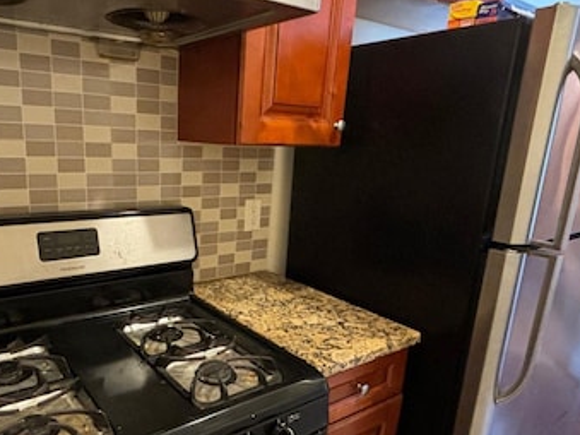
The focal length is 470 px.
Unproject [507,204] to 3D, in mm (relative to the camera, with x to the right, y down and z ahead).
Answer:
(488, -21, 1189)

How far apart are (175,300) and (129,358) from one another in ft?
1.14

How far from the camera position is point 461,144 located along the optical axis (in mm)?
1247

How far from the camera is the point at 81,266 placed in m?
1.14

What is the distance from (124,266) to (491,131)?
3.15ft

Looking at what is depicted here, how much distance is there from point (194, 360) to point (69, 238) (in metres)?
0.45

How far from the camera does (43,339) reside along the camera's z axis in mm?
1030

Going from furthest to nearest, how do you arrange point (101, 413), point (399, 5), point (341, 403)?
1. point (399, 5)
2. point (341, 403)
3. point (101, 413)

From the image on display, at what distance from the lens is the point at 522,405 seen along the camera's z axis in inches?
55.1

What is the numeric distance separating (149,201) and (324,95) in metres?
0.58

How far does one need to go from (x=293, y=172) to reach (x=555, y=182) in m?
0.80

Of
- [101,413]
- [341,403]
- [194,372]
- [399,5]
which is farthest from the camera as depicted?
[399,5]

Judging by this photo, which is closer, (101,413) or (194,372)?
(101,413)

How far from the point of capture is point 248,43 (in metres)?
1.15

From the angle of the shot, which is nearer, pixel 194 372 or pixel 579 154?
pixel 194 372

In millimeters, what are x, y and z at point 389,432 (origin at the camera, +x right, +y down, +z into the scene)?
(278, 627, 1377)

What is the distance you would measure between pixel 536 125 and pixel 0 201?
1.25m

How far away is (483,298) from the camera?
123cm

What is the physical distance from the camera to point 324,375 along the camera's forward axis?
1.05 meters

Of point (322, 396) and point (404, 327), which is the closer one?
point (322, 396)

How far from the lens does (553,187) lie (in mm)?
1205

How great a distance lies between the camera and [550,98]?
1127mm

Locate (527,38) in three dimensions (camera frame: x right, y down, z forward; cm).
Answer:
(50, -37, 114)
